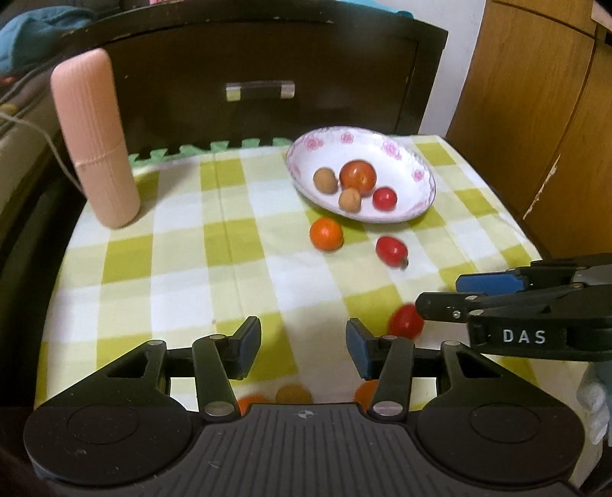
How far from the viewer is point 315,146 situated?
361 mm

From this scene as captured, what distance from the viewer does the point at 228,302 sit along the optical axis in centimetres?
23.7

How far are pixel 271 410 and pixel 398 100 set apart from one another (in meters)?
0.462

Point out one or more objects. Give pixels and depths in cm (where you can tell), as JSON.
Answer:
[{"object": "wooden wardrobe", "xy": [536, 115]}, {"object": "white flowered bowl", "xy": [410, 156], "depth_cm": 35.3}, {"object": "tall pink ribbed bottle", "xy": [96, 142], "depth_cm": 18.7}, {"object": "cherry tomato", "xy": [391, 249], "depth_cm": 26.7}]

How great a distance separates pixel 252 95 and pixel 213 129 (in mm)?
79

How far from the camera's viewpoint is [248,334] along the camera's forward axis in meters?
0.123

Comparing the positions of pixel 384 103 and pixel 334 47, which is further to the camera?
pixel 384 103

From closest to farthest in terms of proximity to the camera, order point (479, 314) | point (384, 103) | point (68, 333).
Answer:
point (479, 314), point (68, 333), point (384, 103)

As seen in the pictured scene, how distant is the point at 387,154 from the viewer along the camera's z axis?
1.218 ft

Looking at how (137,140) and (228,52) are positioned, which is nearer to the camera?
(228,52)

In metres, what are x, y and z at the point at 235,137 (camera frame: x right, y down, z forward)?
(-0.102, -0.178, 0.382)

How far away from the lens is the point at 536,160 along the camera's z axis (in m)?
0.558

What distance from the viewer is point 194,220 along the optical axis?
289mm

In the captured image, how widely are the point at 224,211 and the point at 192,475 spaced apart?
0.287 m

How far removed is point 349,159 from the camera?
37.1 cm

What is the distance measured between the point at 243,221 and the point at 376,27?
0.319 metres

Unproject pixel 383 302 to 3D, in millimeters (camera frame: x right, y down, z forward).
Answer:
(71, 40, 255)

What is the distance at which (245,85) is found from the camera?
318mm
